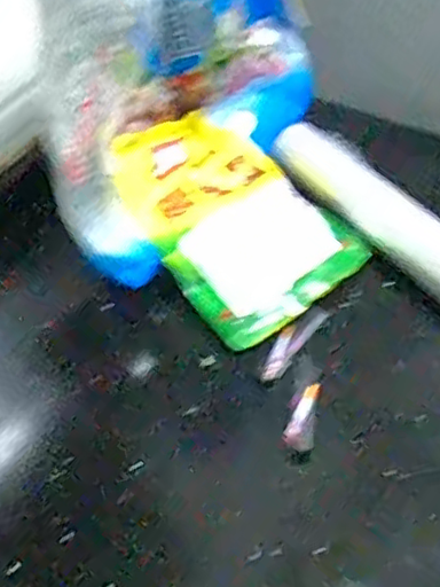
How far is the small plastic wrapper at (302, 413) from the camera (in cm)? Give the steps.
Edges: (311, 384), (302, 452)
Real size ~ 5.0 cm
Apparent size = sqrt((311 - 302)**2 + (452 - 384)**2) = 69 px
Focal length ~ 720 px
Distance = focal length * real size / apparent size = 720 * 5.0 / 69 = 52.2 cm
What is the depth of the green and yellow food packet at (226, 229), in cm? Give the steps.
Edges: (121, 134), (280, 329)
Real size ~ 21.2 cm
Apparent size = sqrt((280 - 121)**2 + (329 - 134)**2) = 252 px
Distance = focal length * real size / apparent size = 720 * 21.2 / 252 = 60.6 cm
